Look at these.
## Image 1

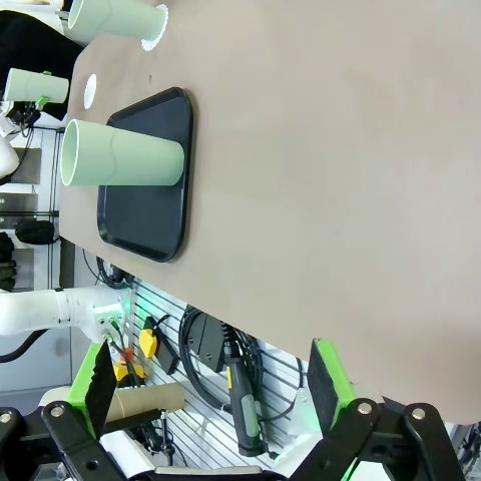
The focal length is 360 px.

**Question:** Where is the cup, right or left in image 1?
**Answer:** left

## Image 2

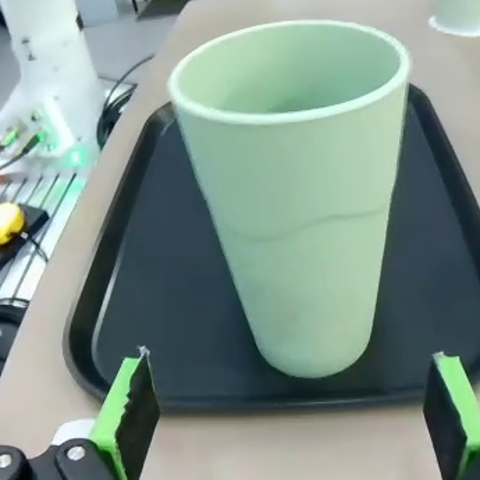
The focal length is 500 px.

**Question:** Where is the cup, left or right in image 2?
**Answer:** right

